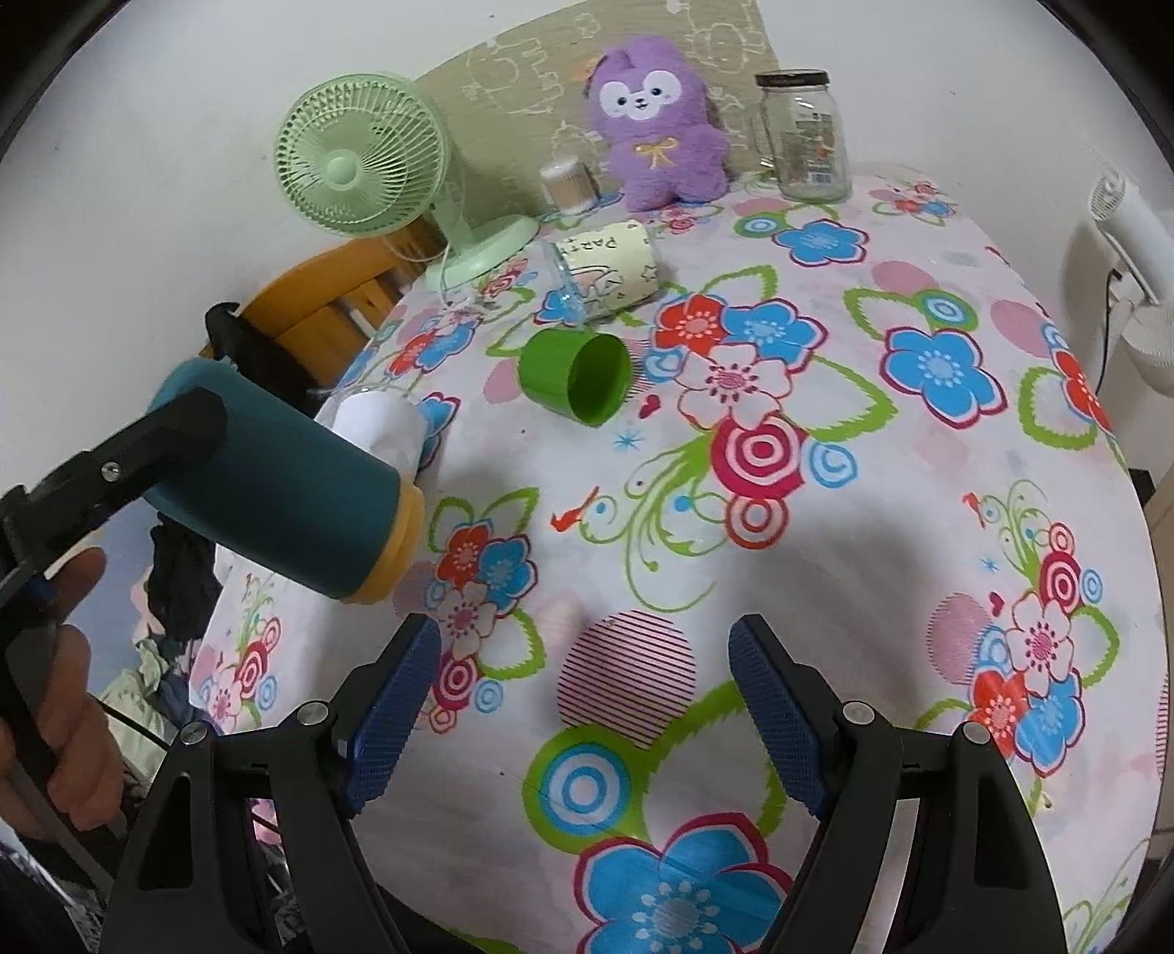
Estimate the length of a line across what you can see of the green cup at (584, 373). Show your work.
True span ≈ 6.7 cm
Edges: (523, 349), (628, 391)
Span in pixels = sqrt((628 - 523)^2 + (391 - 349)^2) = 113 px
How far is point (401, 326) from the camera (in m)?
0.50
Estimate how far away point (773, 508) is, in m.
0.19
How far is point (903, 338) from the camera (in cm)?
21.0
